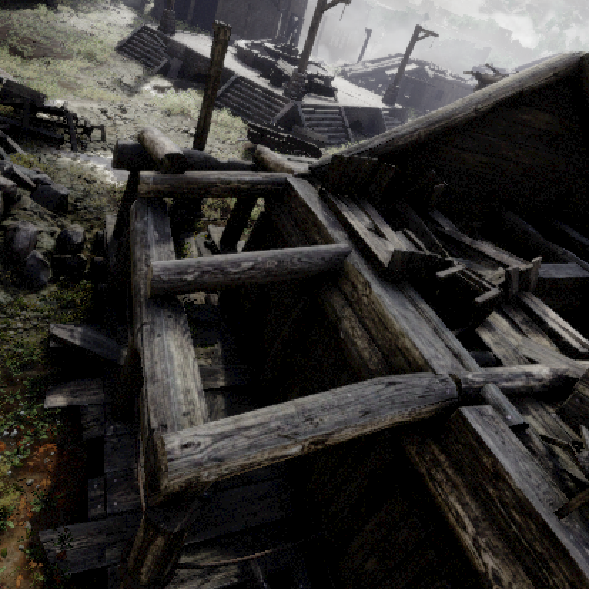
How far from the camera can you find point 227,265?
5.28 meters

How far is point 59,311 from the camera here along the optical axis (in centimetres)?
814

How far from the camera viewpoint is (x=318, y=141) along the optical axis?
18495 mm

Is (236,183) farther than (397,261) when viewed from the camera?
Yes

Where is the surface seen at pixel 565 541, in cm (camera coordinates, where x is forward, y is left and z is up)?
(327, -184, -165)

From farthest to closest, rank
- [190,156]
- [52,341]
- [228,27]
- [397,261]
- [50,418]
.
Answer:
[228,27]
[190,156]
[52,341]
[50,418]
[397,261]

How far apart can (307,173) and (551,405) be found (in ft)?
16.1

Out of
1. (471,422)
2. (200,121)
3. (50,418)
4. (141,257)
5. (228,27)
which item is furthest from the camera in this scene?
(200,121)

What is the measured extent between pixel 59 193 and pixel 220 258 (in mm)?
6649

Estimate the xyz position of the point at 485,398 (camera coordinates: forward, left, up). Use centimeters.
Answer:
(424, -173, -92)

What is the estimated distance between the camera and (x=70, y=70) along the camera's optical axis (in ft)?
60.7

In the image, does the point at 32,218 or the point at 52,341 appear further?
the point at 32,218

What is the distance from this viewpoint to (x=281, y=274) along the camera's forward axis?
18.2 feet

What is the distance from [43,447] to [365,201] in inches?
218

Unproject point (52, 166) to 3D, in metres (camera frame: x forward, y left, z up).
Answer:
(12.08, 6.55, 3.51)

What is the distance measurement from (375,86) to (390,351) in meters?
42.2

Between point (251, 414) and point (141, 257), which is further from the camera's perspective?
point (141, 257)

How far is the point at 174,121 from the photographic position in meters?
17.9

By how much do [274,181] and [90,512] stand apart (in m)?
5.05

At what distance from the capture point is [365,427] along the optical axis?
388 centimetres

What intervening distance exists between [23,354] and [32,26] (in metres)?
24.3

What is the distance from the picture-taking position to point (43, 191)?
9823mm

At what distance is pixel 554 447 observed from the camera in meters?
4.16
